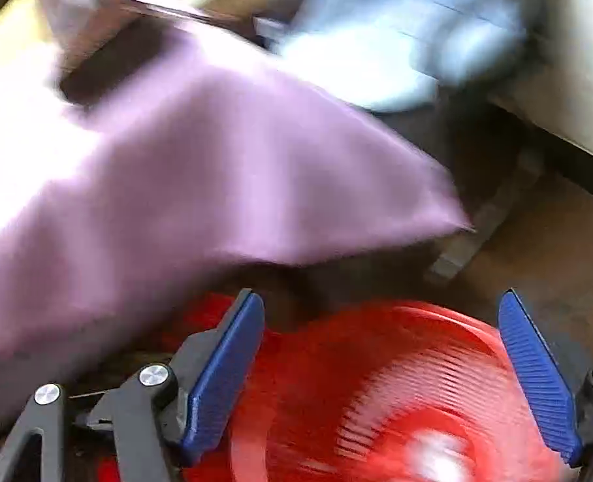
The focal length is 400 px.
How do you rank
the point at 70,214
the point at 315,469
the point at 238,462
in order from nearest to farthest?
the point at 70,214, the point at 238,462, the point at 315,469

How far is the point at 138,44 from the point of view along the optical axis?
183 millimetres

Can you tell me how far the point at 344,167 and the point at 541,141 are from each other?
3.202 ft

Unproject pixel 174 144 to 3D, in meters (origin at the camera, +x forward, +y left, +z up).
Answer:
(0.194, 0.063, 0.047)

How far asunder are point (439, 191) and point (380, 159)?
77 millimetres

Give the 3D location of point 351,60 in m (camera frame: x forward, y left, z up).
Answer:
(0.747, -0.100, 0.362)

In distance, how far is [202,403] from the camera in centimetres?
7.9

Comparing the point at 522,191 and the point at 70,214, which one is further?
the point at 522,191

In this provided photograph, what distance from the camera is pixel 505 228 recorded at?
91.5 cm

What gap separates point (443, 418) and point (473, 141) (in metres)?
1.043

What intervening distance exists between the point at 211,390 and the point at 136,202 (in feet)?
0.466

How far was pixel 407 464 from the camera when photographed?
0.287 m

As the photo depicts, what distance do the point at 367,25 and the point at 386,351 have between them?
802mm

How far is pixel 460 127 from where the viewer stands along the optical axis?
62.7 cm

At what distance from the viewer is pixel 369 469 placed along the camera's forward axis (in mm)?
302

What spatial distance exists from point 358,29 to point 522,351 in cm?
90.9

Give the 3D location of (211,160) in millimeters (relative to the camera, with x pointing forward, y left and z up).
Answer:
(203, 45, 40)

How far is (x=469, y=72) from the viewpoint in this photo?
1.882ft

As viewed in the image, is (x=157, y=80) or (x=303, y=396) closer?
(x=157, y=80)

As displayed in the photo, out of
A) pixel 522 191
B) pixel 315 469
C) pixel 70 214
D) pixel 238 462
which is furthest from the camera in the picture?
pixel 522 191

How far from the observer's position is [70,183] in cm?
18.3

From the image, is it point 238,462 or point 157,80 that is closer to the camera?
point 157,80

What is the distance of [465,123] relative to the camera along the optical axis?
0.634 metres
